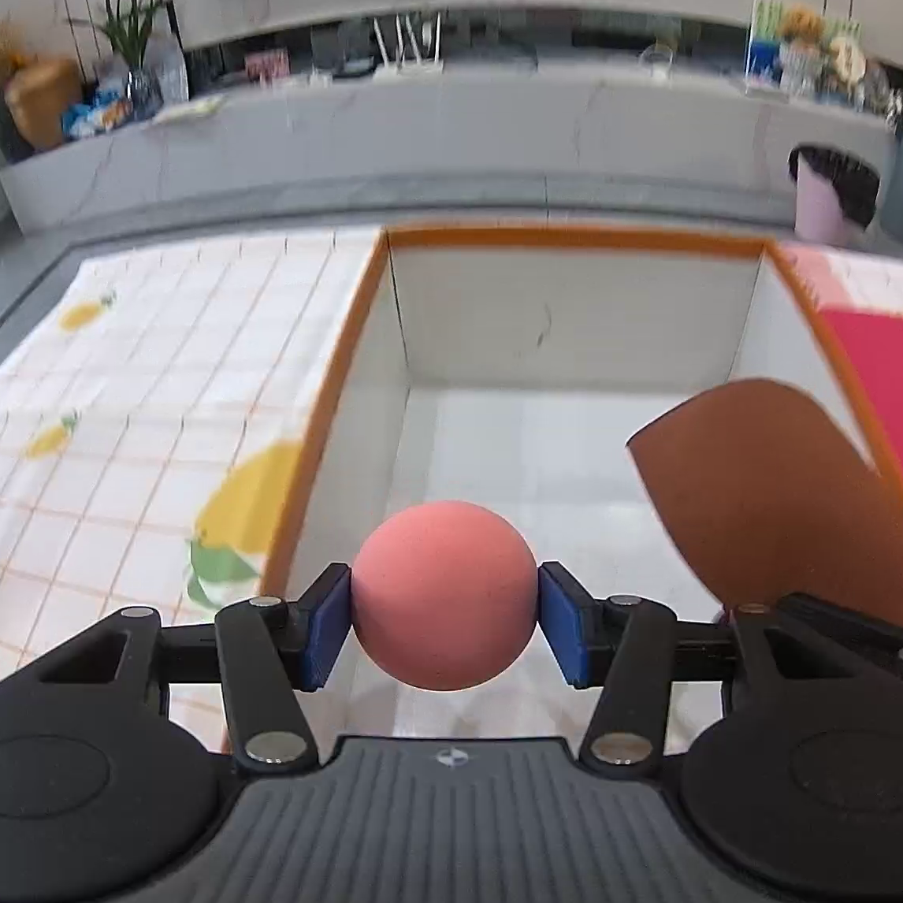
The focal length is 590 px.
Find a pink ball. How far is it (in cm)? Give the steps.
Position in the image: (446, 573)
Edge pixels: (352, 595), (536, 595)
Apparent size = 536 − 352 = 184 px
Physical size ≈ 4.4 cm
Distance = focal length × physical size ÷ apparent size = 590 × 4.4 ÷ 184 = 14.1 cm
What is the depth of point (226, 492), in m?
0.319
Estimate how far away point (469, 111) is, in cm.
141.1
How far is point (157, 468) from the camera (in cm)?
33.6
